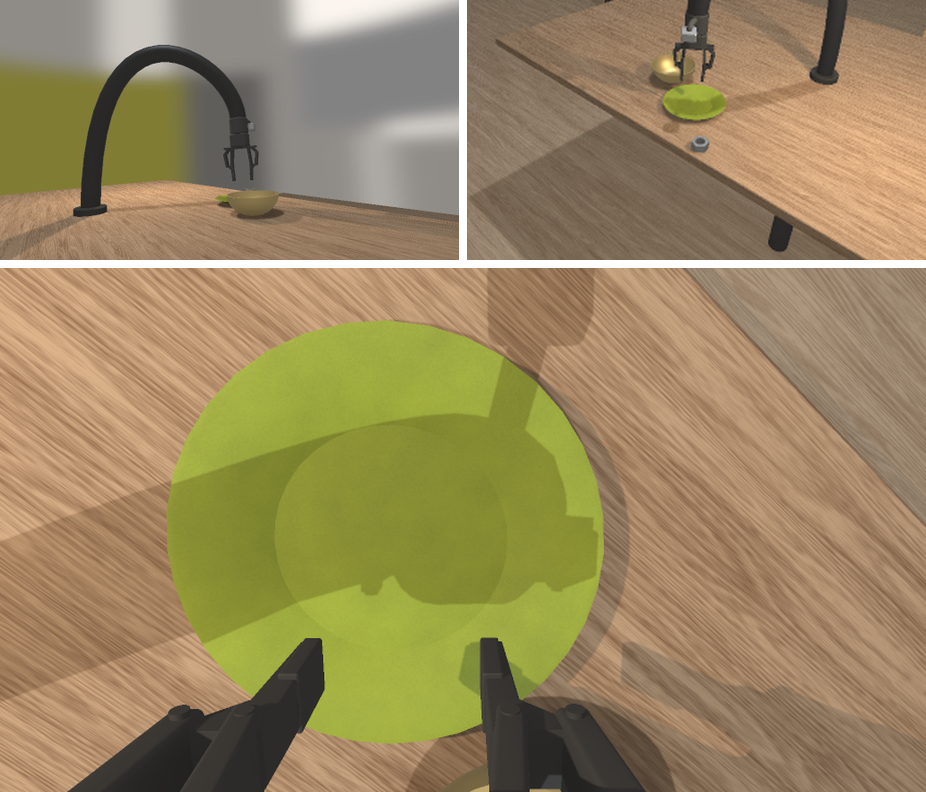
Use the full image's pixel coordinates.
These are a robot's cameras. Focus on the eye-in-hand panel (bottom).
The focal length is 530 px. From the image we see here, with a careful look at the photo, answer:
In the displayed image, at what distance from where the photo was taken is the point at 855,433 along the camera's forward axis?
1122 millimetres

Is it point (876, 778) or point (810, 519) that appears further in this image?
point (876, 778)

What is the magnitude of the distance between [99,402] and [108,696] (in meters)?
0.134

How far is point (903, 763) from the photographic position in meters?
0.270

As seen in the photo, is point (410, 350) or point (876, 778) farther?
point (876, 778)

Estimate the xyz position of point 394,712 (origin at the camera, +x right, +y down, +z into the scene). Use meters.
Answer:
(-0.031, 0.082, 0.239)

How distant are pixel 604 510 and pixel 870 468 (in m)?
0.120

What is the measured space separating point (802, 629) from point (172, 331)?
0.307 m

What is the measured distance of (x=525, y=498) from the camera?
22.5cm

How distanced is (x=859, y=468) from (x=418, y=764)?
24.5 cm

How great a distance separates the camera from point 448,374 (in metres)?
0.208

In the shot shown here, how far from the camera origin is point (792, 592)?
0.248 m

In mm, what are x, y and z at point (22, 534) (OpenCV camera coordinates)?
(-190, 2, 230)

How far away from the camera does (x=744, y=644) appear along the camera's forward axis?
0.253 meters

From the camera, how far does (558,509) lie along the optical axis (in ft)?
0.728

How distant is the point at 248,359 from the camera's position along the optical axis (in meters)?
0.217

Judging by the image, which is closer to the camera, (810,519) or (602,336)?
(602,336)
